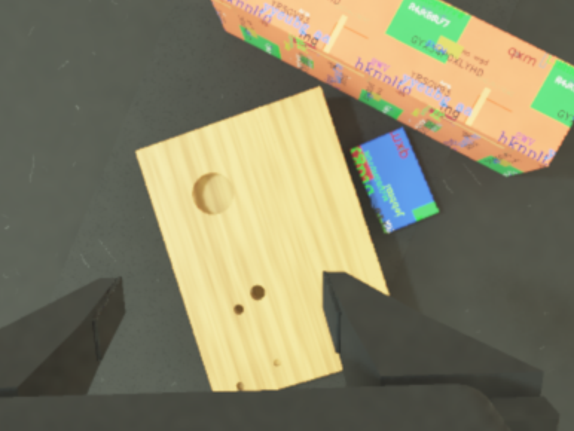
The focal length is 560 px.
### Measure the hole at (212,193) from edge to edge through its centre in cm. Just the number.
3

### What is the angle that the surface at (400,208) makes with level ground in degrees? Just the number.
0

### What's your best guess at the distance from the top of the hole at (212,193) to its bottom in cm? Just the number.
1

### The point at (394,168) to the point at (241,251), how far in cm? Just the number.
13

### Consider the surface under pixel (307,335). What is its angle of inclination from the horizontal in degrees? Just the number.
0

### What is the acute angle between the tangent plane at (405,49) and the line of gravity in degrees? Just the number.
90

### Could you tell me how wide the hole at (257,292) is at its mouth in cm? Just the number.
1

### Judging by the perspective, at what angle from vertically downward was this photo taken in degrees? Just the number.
3

